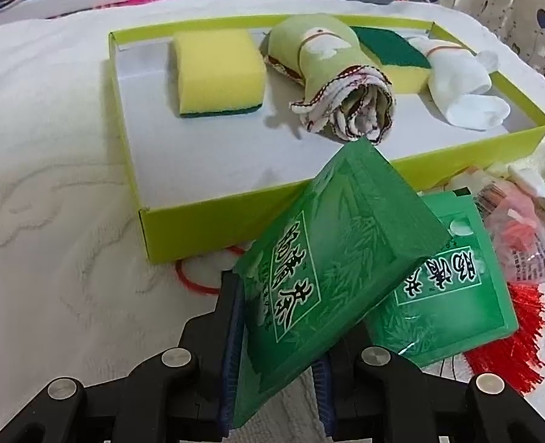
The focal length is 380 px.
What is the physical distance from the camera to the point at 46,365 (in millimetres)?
116

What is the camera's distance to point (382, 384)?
0.234 feet

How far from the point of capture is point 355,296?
0.235 ft

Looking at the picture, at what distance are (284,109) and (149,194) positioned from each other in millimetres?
97

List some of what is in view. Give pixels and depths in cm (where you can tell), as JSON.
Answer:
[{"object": "red tassel", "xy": [517, 335], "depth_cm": 14.5}, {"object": "dark green tissue pack", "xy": [333, 267]}, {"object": "lime tray", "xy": [211, 219], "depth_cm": 13.5}, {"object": "yellow sponge", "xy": [220, 75], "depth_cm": 18.8}, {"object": "bed", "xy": [40, 322], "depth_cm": 12.5}]

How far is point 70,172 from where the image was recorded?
172 millimetres

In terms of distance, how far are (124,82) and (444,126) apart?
8.56 inches

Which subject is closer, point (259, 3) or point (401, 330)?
point (401, 330)

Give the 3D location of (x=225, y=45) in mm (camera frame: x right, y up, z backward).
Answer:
(-28, 103, -202)

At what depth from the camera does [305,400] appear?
126mm

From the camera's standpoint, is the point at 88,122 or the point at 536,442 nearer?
the point at 536,442

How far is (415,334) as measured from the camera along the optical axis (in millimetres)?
134

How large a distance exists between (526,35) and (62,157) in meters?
1.02

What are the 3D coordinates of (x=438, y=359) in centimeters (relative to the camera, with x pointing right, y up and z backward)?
(6.6, -5.6, -13.3)

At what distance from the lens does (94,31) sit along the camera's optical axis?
262 mm

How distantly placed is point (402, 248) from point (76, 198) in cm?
15.3

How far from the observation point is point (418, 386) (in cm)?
7.0

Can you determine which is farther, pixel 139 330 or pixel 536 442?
pixel 139 330
